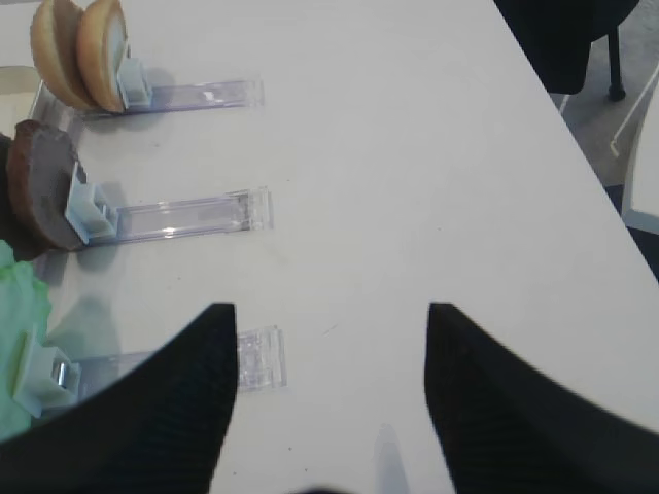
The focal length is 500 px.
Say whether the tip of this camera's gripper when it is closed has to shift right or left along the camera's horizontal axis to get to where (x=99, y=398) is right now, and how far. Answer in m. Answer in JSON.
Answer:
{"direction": "left", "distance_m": 0.035}

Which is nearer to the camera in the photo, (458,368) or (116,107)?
(458,368)

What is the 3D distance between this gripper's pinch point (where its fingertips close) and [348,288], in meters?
0.244

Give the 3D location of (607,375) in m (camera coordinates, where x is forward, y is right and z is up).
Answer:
(0.329, 0.178, -0.093)

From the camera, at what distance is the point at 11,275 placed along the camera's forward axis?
10.85 inches

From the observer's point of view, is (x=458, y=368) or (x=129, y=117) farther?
(x=129, y=117)

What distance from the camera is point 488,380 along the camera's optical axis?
8.2cm

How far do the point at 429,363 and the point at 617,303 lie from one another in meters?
0.304

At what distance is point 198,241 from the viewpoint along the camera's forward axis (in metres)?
0.390

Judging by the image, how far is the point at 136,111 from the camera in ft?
1.561

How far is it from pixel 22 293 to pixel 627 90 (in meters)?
1.906

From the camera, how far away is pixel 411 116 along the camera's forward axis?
47.6cm

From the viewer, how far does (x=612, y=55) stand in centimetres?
165.1

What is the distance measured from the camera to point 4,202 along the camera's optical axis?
32.6 cm

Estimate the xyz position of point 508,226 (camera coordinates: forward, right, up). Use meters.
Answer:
(0.399, 0.139, 0.004)

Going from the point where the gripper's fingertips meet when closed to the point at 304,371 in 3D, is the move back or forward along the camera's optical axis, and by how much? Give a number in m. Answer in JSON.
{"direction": "forward", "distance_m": 0.206}

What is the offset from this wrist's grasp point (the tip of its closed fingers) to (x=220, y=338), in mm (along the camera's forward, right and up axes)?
(-18, -23, 3)

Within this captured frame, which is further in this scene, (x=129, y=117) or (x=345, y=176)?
(x=129, y=117)

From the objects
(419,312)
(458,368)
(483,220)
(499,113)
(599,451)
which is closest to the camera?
(599,451)

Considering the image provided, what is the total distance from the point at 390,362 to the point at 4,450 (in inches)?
11.35

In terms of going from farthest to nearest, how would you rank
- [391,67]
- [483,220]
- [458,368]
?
[391,67], [483,220], [458,368]

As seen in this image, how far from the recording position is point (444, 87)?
0.501 metres

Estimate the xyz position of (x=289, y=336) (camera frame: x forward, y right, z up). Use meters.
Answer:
(0.343, -0.029, -0.071)

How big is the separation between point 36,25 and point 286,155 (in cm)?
21.7

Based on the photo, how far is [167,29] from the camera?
55.7 centimetres

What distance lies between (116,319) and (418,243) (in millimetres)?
226

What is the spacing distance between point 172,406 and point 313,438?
248 mm
